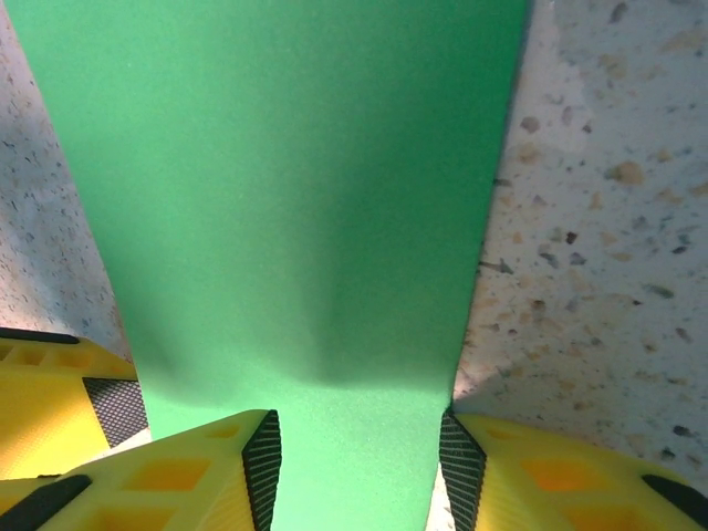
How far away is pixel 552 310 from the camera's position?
0.070 metres

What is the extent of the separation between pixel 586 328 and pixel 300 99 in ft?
0.199

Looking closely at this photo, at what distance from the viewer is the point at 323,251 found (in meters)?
0.086

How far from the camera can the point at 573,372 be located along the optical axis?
0.072m

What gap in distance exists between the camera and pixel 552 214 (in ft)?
0.209

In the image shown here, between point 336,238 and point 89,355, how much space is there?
0.370 ft

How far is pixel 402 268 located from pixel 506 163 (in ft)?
0.086

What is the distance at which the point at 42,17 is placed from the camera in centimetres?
9.8

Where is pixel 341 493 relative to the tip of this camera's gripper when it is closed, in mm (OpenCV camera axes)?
(-5, 27, 25)

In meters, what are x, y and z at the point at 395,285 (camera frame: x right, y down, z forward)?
(0.008, 0.003, 0.082)

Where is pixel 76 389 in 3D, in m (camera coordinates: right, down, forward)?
(-0.088, 0.038, 0.135)

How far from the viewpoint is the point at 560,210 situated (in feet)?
0.206

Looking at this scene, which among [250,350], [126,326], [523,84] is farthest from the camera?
[126,326]

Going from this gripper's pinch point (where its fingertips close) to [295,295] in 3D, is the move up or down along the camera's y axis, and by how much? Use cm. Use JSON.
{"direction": "up", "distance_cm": 2.9}

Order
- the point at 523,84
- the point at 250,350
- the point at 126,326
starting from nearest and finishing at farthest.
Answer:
the point at 523,84 → the point at 250,350 → the point at 126,326

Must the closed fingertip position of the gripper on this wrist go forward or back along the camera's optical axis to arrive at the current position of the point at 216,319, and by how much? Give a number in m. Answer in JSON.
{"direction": "forward", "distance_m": 0.019}

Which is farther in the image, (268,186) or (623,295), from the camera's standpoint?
(268,186)

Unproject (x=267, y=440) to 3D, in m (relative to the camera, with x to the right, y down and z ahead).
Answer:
(-0.017, 0.033, 0.083)

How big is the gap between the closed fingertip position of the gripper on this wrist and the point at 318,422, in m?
0.020

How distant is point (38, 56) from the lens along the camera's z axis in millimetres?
105

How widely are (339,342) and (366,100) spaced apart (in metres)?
0.050

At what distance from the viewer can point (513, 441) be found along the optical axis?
0.238 ft

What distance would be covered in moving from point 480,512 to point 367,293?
42 mm

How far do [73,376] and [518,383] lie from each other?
5.11 inches

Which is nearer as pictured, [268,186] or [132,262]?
[268,186]

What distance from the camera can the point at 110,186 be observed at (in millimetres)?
111
